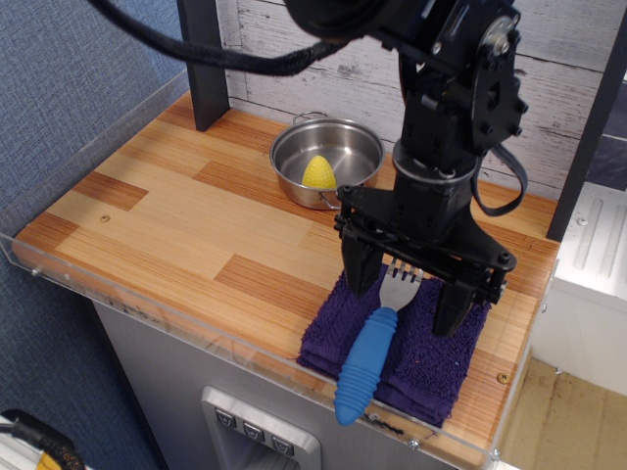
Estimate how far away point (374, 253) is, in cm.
35.4
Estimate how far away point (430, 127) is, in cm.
26.3
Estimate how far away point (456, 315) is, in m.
0.321
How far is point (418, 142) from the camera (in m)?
0.273
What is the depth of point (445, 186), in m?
0.272
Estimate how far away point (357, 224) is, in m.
0.335
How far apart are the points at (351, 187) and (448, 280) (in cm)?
7.4
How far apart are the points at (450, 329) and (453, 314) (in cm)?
1.4
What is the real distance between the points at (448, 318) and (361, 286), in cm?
5.6
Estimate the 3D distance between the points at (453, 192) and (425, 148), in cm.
2.8
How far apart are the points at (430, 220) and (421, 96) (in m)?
0.066
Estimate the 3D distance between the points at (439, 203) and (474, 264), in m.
0.045
